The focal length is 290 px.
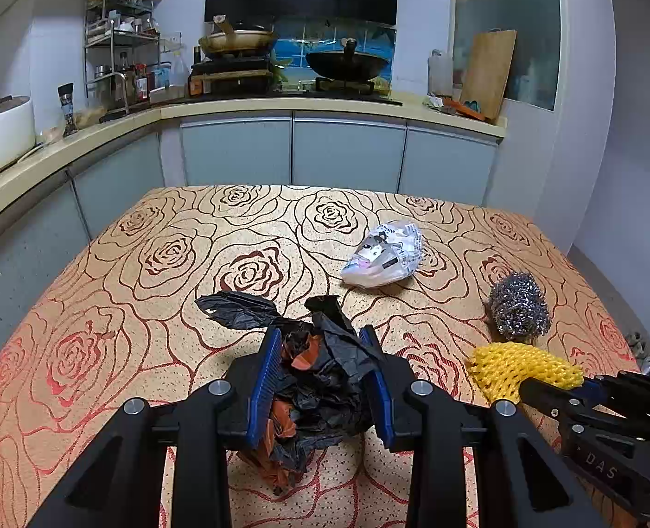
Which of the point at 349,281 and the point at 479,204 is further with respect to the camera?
the point at 479,204

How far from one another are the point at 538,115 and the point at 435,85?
2.214 ft

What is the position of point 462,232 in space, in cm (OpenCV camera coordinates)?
(18.1, -4.1, 34.3)

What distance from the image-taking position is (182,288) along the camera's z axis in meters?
0.227

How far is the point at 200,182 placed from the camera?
876 millimetres

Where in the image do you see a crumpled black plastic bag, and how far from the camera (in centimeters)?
[322,388], 9.7 centimeters

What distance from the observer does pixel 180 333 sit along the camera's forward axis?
0.188 meters

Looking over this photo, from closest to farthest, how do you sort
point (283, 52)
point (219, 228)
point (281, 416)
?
1. point (281, 416)
2. point (219, 228)
3. point (283, 52)

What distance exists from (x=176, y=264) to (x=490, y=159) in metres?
1.068

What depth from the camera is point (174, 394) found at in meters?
0.148

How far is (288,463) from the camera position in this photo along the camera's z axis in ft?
0.276

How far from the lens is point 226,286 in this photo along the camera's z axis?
0.765 ft

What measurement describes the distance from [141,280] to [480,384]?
0.297 metres

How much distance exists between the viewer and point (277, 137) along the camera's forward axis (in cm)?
81.7

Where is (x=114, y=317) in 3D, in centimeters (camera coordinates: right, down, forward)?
(-17.7, 4.5, 19.0)

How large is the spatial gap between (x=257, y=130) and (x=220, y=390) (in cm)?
86.9

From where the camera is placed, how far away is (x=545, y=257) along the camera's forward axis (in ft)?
1.015

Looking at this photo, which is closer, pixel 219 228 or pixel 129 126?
pixel 219 228
